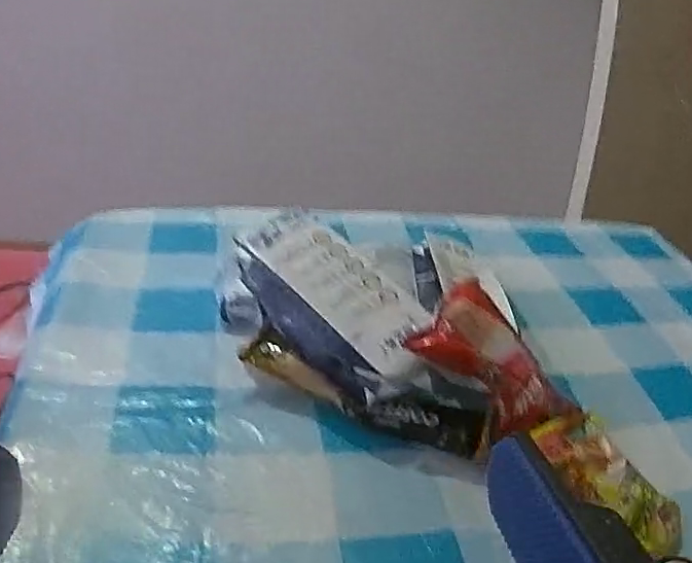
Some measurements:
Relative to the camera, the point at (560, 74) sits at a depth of 155.4 cm.
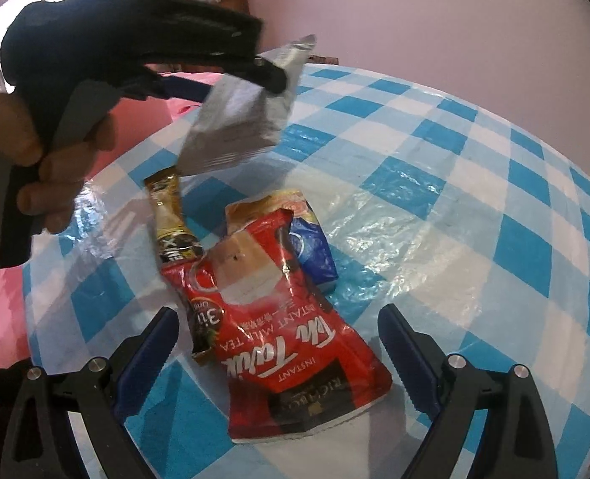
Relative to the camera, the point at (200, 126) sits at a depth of 16.9 cm.
